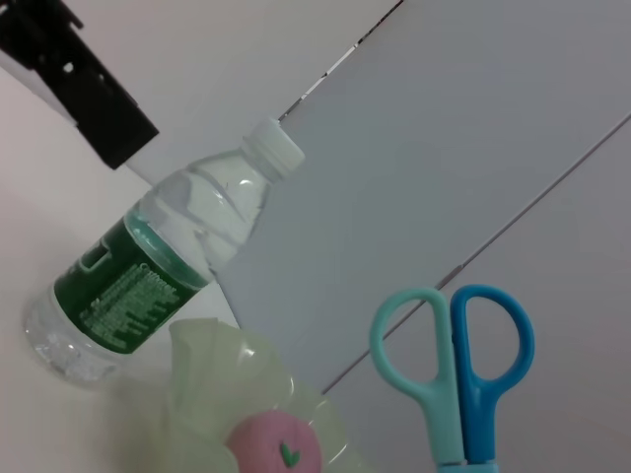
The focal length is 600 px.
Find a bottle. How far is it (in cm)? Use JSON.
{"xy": [170, 245], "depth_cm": 31.2}
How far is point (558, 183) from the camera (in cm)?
50.7
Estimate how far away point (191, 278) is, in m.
0.32
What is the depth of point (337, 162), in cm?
69.3
